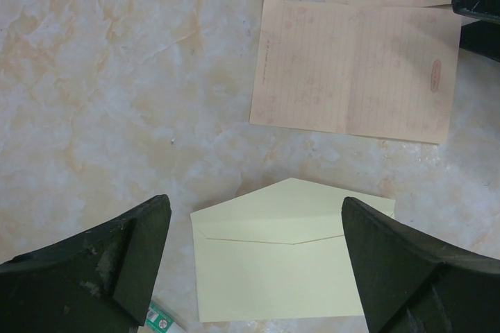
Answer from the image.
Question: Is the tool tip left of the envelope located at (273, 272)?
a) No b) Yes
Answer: b) Yes

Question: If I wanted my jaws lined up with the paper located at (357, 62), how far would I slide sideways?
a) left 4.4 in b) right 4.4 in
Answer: b) right 4.4 in

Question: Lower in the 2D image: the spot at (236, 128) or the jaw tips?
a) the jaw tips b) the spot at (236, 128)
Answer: a) the jaw tips

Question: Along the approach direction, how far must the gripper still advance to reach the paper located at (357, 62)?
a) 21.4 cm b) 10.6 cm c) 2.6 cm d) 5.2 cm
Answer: a) 21.4 cm

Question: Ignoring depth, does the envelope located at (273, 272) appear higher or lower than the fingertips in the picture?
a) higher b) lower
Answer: b) lower

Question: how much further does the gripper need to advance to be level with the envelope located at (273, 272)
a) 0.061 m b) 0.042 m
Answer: b) 0.042 m

